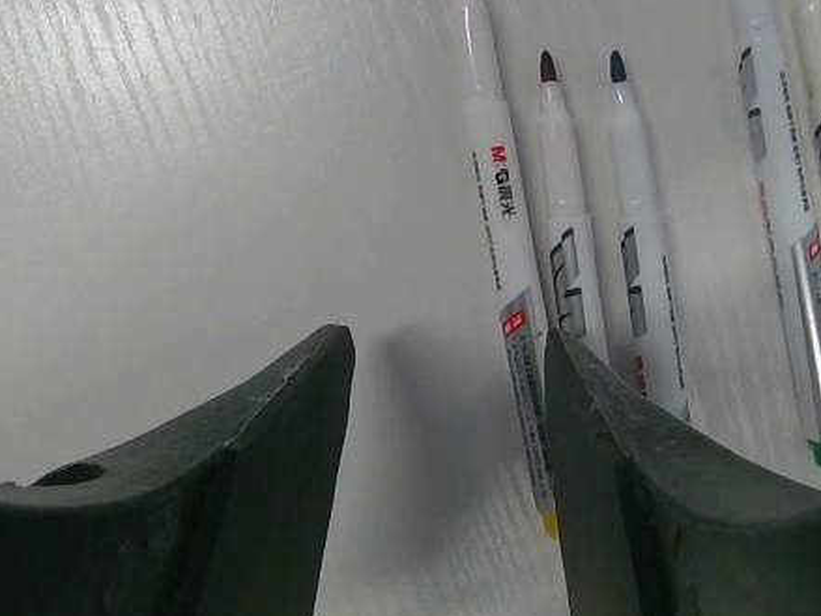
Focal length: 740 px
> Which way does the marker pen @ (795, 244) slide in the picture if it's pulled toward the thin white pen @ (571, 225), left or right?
Left.
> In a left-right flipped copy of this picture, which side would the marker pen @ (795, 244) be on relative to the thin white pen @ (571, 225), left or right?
Left.
